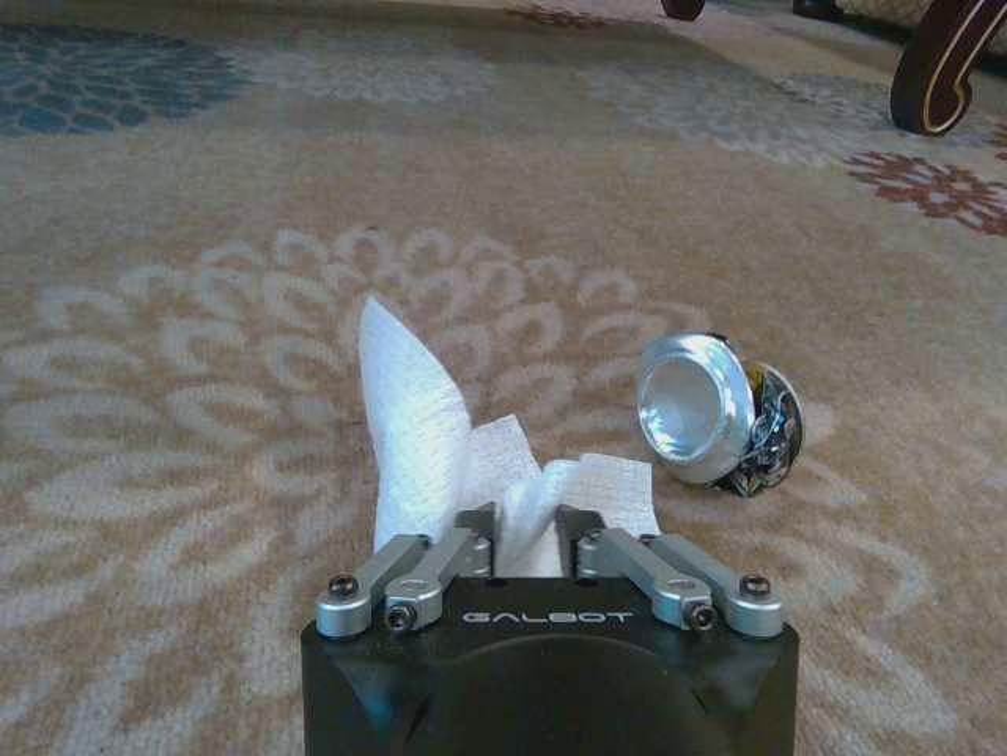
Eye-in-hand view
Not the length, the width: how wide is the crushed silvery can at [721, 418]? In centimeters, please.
7.1 centimeters
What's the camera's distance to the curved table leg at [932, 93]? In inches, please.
30.8 inches
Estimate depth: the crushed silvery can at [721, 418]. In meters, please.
0.251 meters
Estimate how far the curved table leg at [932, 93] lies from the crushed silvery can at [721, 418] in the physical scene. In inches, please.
31.8 inches
